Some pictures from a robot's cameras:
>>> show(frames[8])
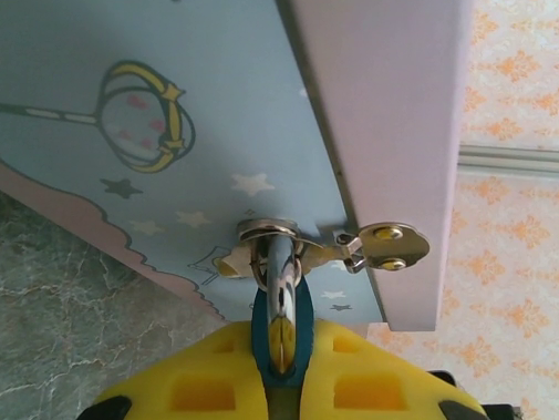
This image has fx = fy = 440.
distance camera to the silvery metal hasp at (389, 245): 3 inches
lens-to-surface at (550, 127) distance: 27 inches
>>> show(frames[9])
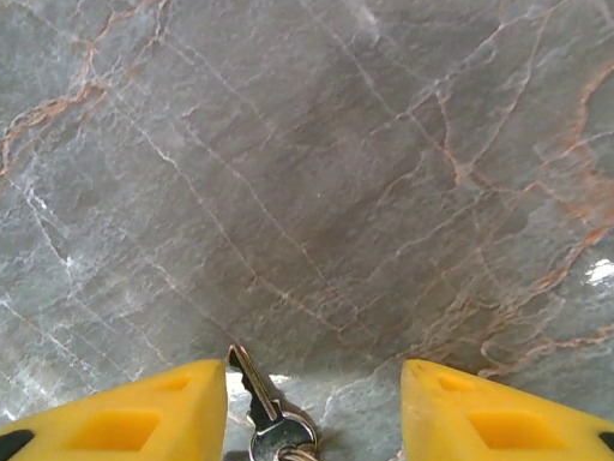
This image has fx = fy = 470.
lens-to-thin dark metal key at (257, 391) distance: 4 inches
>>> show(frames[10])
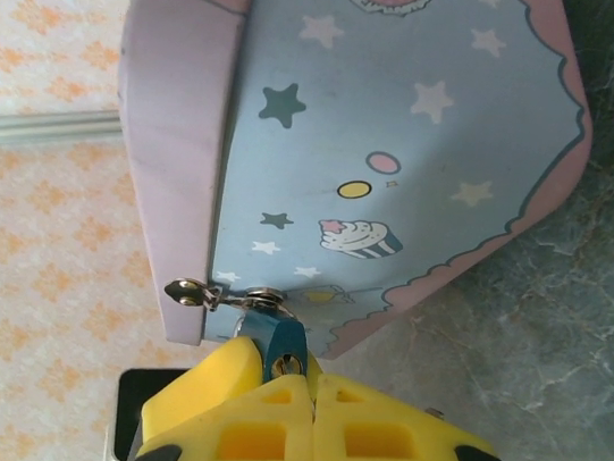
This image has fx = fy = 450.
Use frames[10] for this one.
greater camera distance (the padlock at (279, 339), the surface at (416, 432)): the padlock at (279, 339)
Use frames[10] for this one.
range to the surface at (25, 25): 22 inches
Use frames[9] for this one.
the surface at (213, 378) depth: 3 inches
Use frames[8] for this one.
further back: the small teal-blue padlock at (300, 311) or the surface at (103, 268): the surface at (103, 268)
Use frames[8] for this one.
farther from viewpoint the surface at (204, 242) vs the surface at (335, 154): the surface at (204, 242)
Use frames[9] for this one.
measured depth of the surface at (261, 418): 4 inches
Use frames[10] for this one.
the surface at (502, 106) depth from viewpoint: 3 inches
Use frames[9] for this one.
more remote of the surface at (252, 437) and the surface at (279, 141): the surface at (252, 437)
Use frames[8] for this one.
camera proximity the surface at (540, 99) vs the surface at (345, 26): the surface at (345, 26)
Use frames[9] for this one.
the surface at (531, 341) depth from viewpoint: 3 inches
